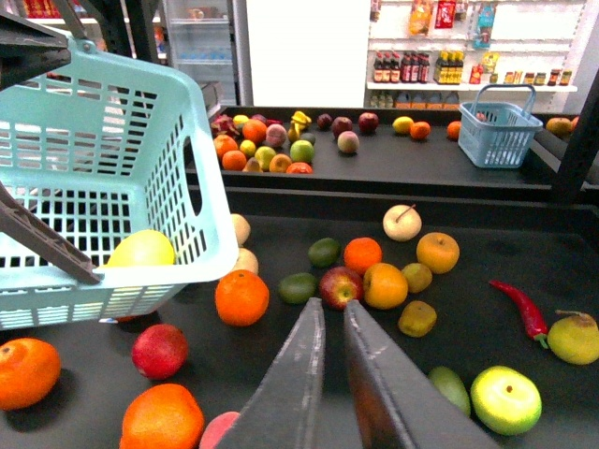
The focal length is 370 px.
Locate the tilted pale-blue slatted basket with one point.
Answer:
(187, 159)

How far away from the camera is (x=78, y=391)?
22.19 inches

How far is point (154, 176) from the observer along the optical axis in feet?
1.74

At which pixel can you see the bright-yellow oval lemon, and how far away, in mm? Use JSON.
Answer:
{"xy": [140, 249], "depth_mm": 421}

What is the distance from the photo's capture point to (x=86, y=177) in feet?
1.73

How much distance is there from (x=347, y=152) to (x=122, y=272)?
131.9 centimetres

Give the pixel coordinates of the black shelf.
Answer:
(505, 243)

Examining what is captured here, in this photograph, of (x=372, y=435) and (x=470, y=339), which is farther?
(x=470, y=339)

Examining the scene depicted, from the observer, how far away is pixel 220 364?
1.975 feet

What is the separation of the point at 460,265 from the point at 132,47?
90.8cm

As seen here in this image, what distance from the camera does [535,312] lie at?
25.83 inches

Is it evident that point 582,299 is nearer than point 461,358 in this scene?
No

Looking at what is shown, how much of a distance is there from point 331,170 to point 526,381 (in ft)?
3.25

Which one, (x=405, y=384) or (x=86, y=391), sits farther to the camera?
(x=86, y=391)

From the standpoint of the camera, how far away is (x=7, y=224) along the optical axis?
22.7 centimetres

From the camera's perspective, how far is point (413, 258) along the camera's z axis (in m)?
0.84

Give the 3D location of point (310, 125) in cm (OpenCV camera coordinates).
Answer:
(5.3, -51.6, 185.9)

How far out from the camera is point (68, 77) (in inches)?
16.37

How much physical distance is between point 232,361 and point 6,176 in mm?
412

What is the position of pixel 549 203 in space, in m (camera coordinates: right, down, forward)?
(0.642, -0.066, 0.949)
